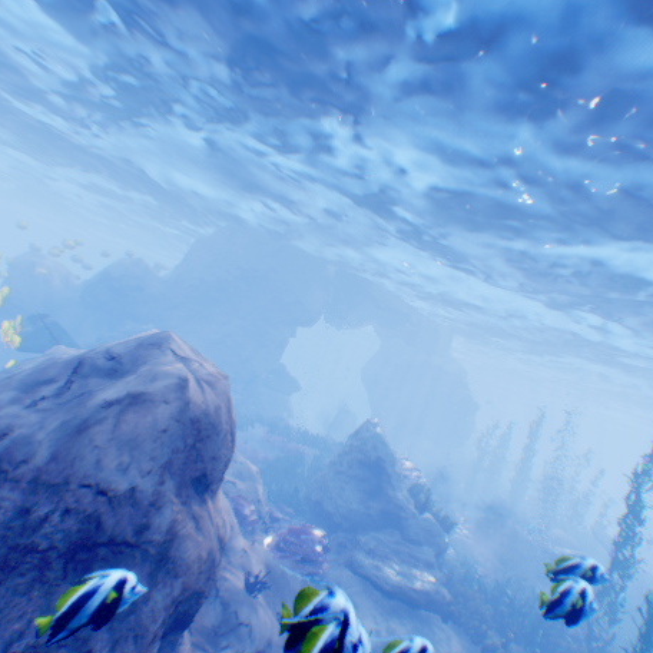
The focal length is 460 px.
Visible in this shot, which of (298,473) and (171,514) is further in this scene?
(298,473)

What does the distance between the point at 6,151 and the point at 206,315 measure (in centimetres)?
1807

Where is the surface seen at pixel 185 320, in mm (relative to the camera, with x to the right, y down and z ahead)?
(-8765, -360, 28997)

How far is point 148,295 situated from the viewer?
27.7 m

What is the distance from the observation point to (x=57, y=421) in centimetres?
534

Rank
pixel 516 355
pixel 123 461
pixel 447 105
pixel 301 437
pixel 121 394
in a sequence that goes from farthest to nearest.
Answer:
pixel 516 355, pixel 301 437, pixel 447 105, pixel 121 394, pixel 123 461

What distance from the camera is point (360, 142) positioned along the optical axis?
1392 cm

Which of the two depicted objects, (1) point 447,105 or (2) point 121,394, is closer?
(2) point 121,394

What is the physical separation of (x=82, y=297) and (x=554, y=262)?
25.6 m

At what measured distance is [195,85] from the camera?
14.1 meters

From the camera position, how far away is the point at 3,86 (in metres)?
20.1

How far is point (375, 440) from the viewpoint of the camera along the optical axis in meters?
15.6

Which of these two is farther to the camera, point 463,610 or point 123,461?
point 463,610

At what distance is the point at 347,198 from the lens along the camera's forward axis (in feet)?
61.2

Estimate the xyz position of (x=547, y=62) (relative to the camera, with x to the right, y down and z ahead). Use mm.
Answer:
(4132, -4908, 8536)

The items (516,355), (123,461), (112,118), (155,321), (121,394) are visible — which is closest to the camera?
(123,461)

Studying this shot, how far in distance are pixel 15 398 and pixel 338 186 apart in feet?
46.1

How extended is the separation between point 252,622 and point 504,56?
11.4m

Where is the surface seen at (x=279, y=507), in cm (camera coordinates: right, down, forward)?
(-159, 631, 1580)

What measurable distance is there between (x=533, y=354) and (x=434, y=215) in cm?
2574

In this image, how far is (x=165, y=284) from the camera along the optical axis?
28.8m

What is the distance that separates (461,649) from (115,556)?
1004 centimetres

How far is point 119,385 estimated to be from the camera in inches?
229
